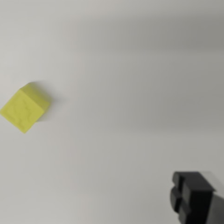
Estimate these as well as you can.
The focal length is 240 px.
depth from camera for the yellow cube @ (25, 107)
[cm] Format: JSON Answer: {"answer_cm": 38.0}
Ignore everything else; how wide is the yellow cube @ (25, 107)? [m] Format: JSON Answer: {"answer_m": 0.055}
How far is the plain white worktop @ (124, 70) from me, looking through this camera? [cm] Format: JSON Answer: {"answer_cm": 40.7}
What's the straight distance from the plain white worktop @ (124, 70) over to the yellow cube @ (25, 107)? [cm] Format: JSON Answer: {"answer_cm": 17.7}
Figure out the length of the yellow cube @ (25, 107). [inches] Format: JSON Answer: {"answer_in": 3.3}
